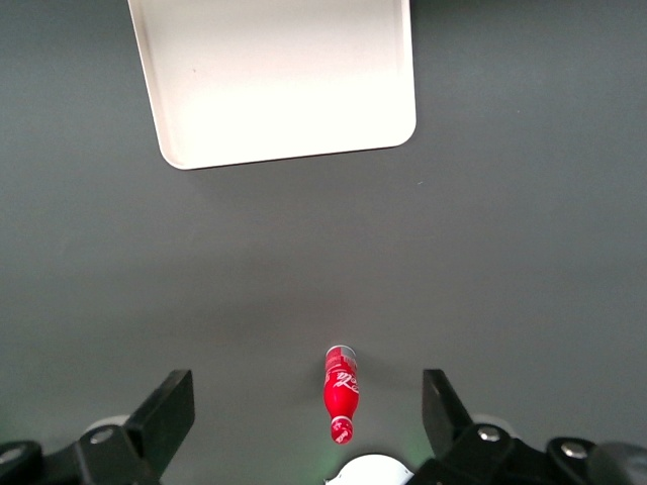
In this gripper camera view, is the bottle narrow enough to fit between fingers that open to 2.7 centimetres?
no

To get to the tray at (273, 76), what vertical direction in the photo does the bottle need to move in?
up

